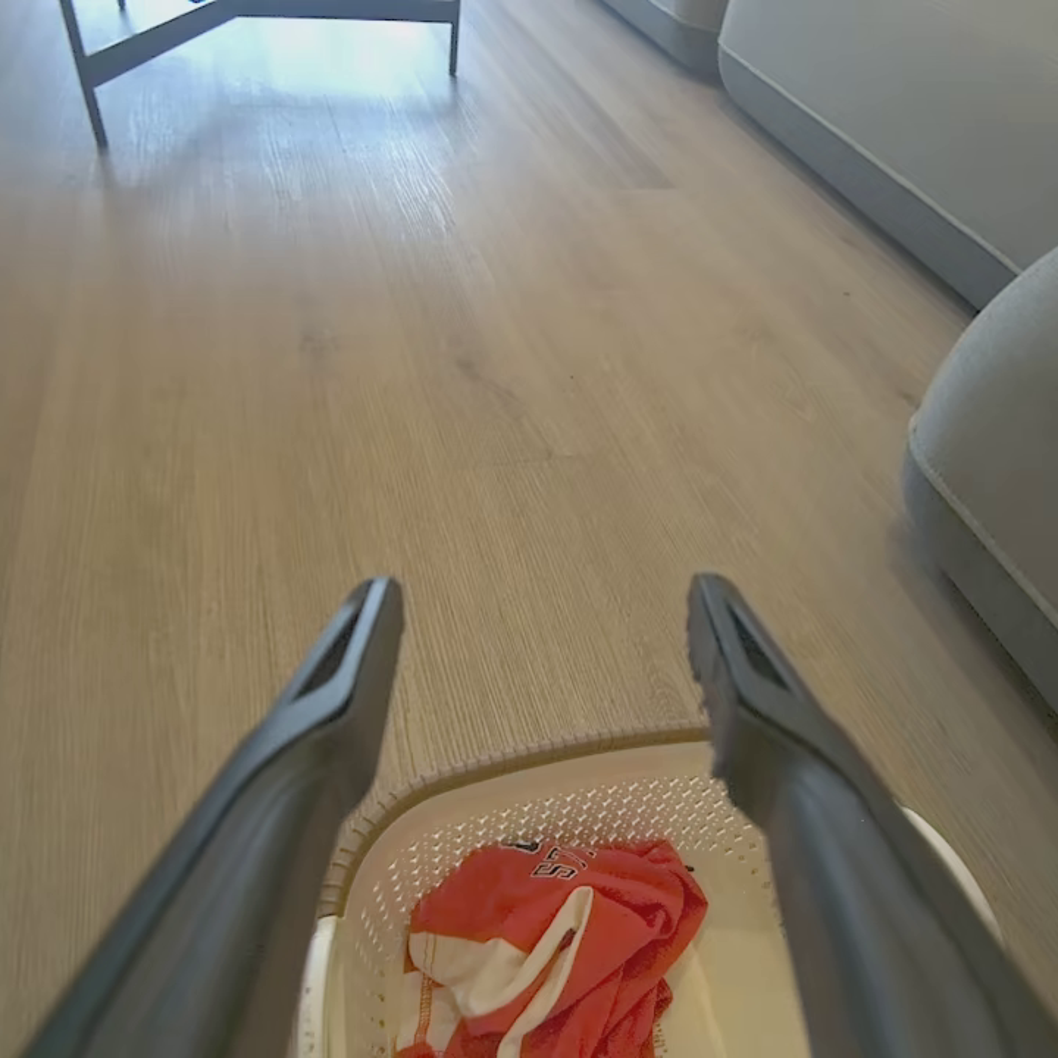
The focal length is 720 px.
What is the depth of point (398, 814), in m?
0.34
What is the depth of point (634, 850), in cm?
45.0
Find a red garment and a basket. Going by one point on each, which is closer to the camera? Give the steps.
Red garment: at (556, 923), depth ≈ 37.7 cm
Basket: at (622, 795), depth ≈ 41.6 cm
Comparison: 37.7 < 41.6
Closer: red garment
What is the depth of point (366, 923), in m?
0.35
